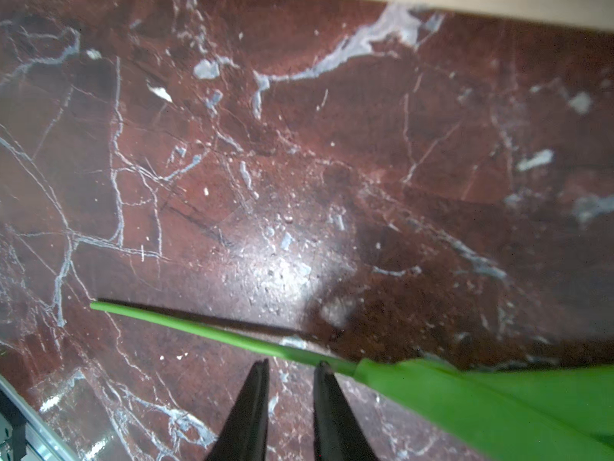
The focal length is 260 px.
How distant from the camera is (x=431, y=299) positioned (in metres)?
0.094

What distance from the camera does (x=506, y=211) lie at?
0.082 m

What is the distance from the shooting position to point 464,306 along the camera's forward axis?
0.297ft

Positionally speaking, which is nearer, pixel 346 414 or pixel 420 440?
pixel 346 414

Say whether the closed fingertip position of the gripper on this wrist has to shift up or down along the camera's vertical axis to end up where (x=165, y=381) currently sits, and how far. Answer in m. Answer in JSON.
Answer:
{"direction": "down", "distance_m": 0.037}

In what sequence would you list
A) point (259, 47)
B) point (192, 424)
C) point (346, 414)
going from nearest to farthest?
1. point (346, 414)
2. point (259, 47)
3. point (192, 424)

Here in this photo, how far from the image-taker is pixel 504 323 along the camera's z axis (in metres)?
0.088

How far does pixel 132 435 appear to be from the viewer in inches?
7.09

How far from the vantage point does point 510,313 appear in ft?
0.284

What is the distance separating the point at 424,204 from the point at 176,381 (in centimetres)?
16.2

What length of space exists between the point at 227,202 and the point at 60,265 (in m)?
0.156

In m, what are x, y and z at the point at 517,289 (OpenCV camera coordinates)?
(0.064, 0.017, 0.085)

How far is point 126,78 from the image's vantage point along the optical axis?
0.395ft

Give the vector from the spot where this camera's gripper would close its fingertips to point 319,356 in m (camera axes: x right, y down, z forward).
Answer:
(0.011, 0.001, 0.017)

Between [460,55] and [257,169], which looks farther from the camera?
[257,169]

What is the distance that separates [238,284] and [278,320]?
0.080ft

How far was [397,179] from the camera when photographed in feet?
0.294

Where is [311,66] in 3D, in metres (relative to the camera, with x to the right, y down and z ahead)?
(0.001, -0.054, 0.092)

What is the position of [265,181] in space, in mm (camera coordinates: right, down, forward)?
(-18, -19, 106)

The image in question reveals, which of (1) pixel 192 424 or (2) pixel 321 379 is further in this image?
(1) pixel 192 424

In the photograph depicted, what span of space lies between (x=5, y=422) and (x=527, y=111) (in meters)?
0.449

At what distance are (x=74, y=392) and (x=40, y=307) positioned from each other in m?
0.071

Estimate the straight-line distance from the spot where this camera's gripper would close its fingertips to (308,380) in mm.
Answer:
27

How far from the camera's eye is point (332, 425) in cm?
6.7

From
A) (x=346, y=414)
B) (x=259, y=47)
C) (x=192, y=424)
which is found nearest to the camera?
(x=346, y=414)

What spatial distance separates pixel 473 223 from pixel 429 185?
0.017 m

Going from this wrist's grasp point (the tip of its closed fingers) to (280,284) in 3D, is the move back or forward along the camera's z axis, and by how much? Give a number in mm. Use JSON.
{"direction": "forward", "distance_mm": 17}
